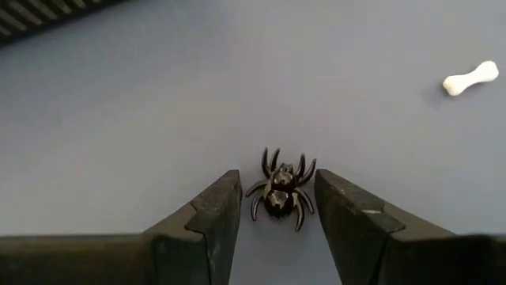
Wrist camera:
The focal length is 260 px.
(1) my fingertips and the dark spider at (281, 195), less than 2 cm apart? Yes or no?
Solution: Yes.
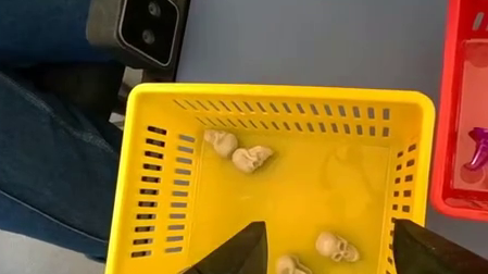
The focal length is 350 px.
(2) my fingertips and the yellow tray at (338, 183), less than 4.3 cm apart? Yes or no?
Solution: No.
